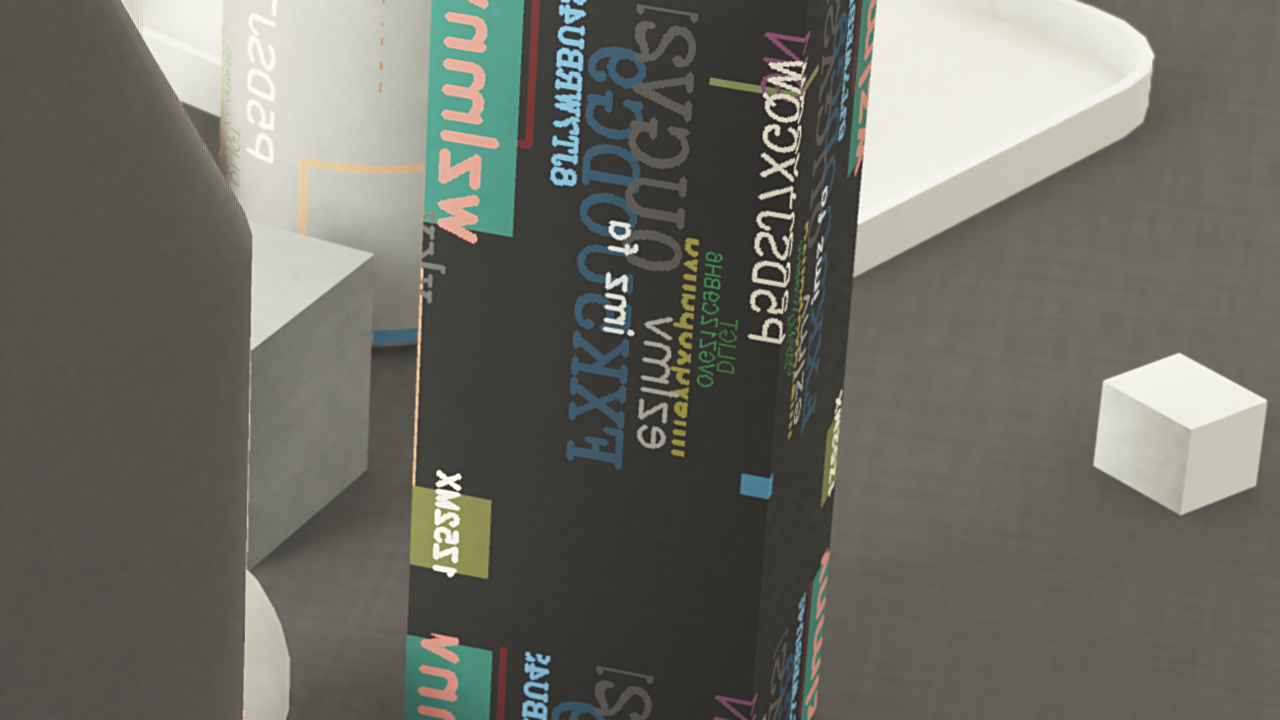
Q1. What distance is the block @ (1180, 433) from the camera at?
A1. Roughly 106.8 centimetres

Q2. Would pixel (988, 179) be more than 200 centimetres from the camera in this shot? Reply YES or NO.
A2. NO

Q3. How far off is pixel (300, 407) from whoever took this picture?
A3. Roughly 103.2 centimetres

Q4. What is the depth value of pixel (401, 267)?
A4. Roughly 111.1 centimetres

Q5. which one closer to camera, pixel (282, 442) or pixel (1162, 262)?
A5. Pixel (282, 442)

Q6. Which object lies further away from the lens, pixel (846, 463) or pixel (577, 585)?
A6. Pixel (846, 463)

